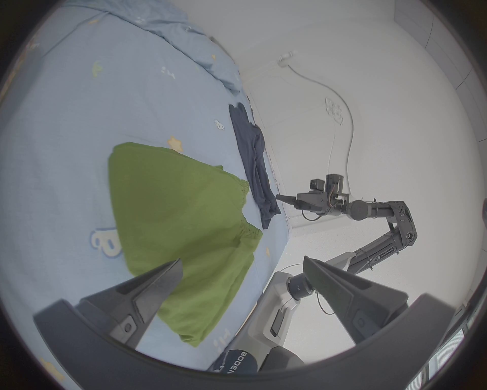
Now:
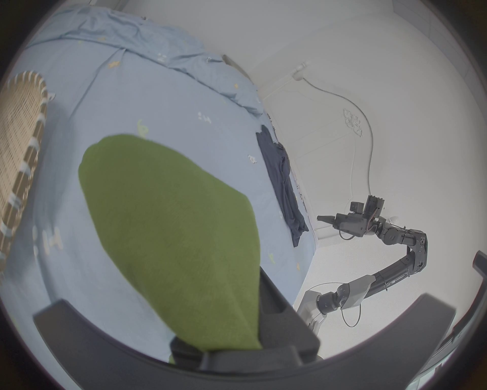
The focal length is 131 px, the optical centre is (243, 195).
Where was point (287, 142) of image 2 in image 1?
[265, 126]
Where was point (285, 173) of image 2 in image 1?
[258, 151]
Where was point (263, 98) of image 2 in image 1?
[244, 81]
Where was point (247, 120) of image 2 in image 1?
[221, 92]
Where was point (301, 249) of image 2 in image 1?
[272, 233]
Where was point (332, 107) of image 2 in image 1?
[314, 94]
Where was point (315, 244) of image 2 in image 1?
[289, 232]
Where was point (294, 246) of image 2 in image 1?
[264, 228]
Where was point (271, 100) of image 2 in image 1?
[253, 84]
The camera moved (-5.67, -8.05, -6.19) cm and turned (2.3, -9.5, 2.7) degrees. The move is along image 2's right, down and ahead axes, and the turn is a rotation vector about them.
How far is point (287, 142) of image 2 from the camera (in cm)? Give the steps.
In image 1: (265, 126)
Lens distortion: too large to triangulate
Depth by eye ≈ 95.8 cm
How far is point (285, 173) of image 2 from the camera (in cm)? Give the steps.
In image 1: (258, 151)
Lens distortion: small
Corrected for the turn = (258, 151) rotated by (-2.3, 9.5, -2.7) degrees = (278, 154)
Disparity in y = 154 − 173 = -19 px
Pixels from centre = 154 − 195 = -41 px
Depth = (focal length × move down − pixels from centre × move ahead) / disparity = (131 × (-8.05) − (-41) × (-6.19)) / (-19) = (-1054.55 − 253.79) / (-19) = -1308.34 / (-19) = 68.9 cm
